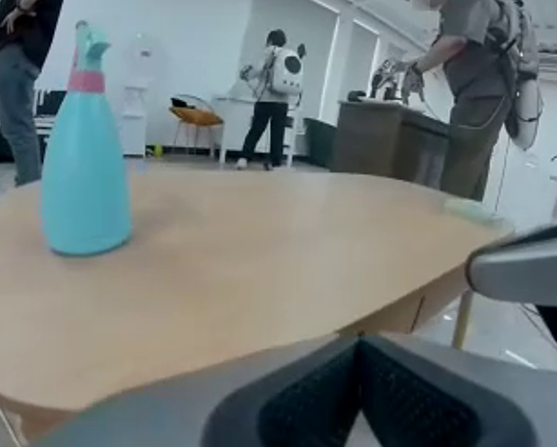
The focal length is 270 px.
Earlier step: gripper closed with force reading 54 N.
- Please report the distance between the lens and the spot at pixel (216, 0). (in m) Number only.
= 2.69
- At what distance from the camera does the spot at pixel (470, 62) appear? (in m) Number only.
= 0.91
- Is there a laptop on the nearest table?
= No, there's no laptop on the nearest table.
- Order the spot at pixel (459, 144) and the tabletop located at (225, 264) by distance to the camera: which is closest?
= tabletop located at (225, 264)
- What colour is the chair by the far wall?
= The chair is orange-yellow.
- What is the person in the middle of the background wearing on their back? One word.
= Backpack
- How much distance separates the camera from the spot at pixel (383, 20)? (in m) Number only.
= 3.52
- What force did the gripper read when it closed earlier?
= The gripper read 54 N when it closed.
